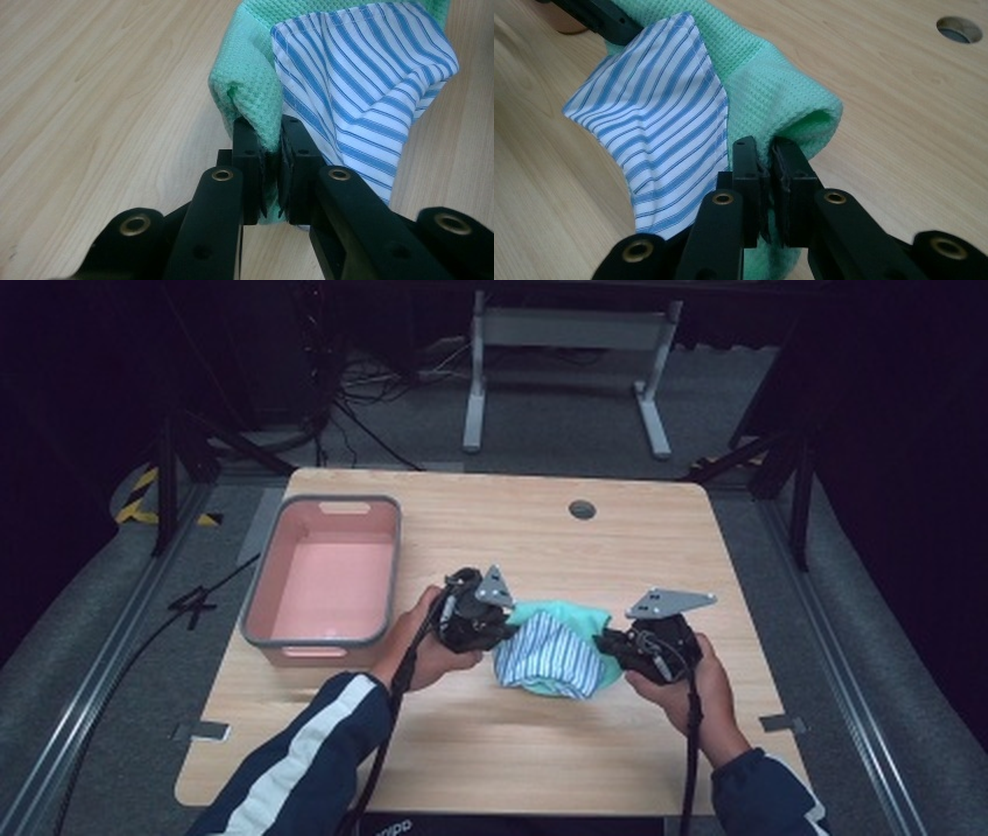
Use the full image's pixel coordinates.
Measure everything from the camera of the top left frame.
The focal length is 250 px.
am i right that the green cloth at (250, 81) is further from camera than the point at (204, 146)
No

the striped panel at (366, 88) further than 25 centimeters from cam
No

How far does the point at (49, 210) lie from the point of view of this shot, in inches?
7.9 inches

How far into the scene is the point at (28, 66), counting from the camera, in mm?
263 millimeters

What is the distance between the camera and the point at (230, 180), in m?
0.072 meters

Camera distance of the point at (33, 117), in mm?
237 millimeters

